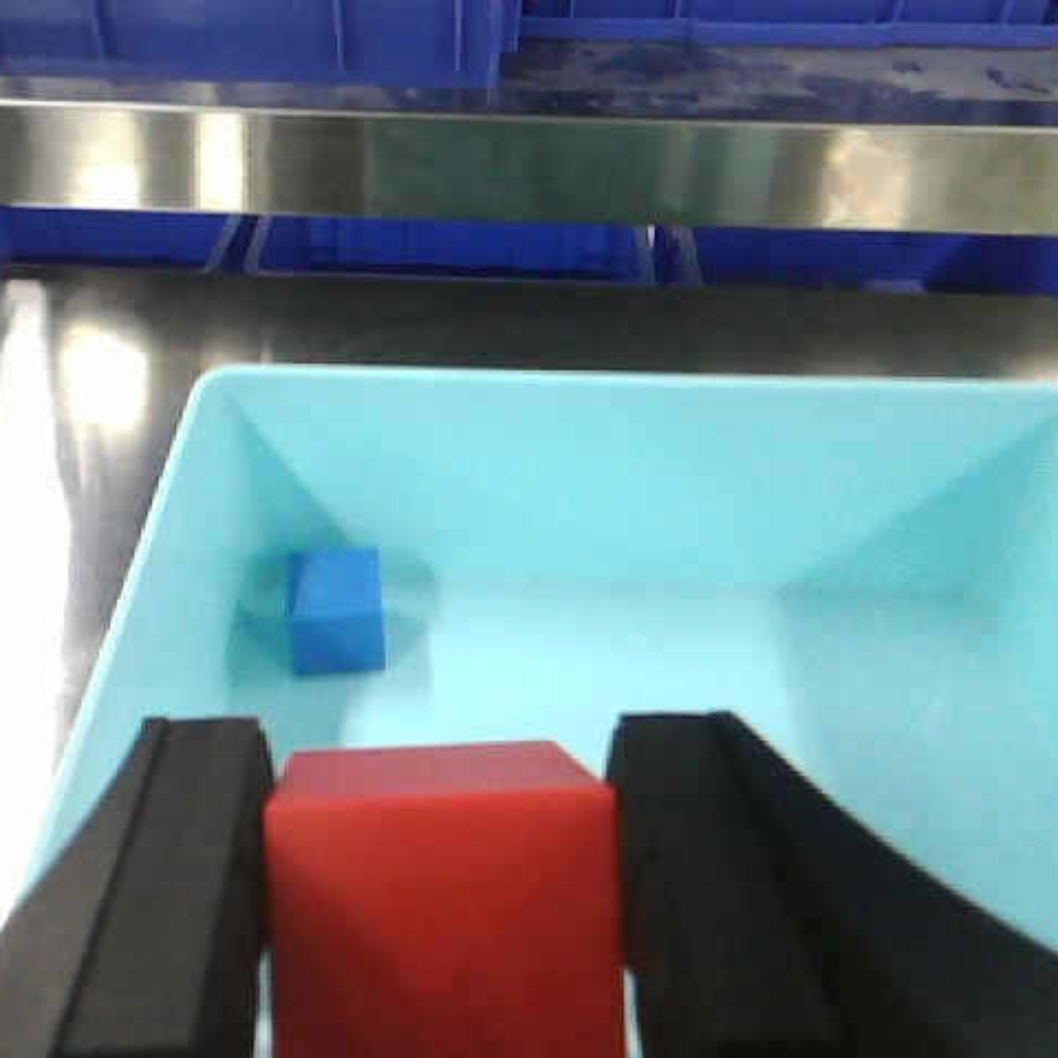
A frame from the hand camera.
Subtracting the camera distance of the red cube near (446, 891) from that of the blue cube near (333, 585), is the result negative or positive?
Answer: positive
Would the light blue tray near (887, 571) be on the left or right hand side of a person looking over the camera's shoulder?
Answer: right
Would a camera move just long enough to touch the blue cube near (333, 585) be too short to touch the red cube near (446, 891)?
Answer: no
